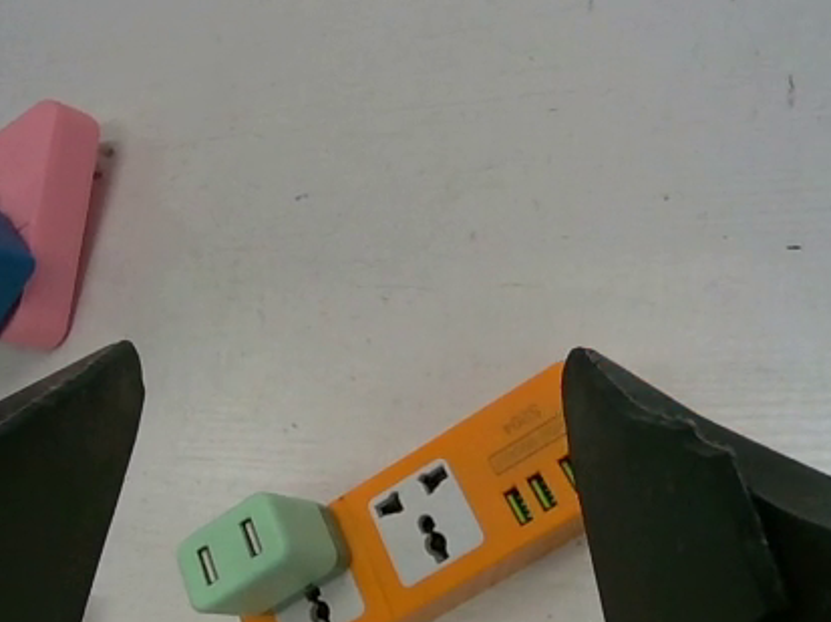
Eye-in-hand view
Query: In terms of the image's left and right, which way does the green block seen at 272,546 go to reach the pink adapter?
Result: left
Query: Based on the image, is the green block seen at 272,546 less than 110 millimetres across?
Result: yes
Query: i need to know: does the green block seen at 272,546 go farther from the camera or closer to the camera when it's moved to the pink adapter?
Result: farther
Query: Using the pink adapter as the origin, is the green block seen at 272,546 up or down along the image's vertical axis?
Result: down
